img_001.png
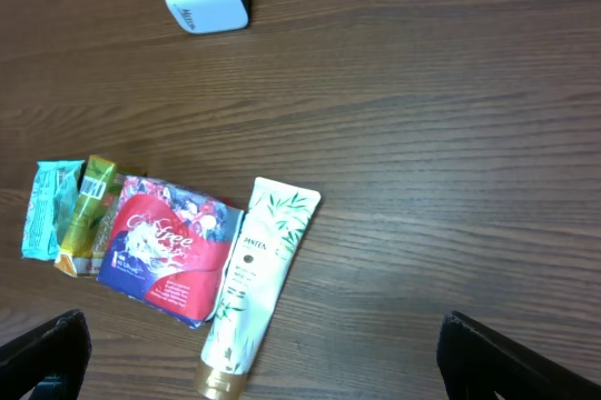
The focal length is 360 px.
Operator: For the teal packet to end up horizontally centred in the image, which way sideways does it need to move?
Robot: Right
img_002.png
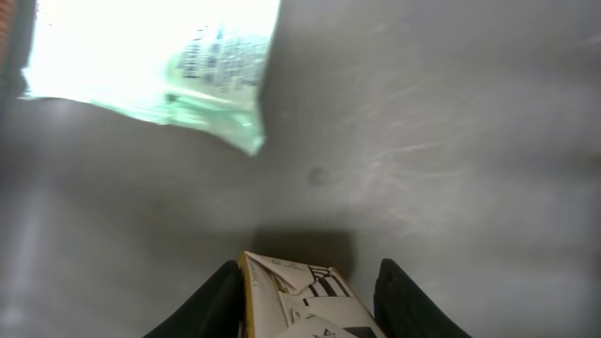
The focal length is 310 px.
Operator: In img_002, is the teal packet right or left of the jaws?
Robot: Left
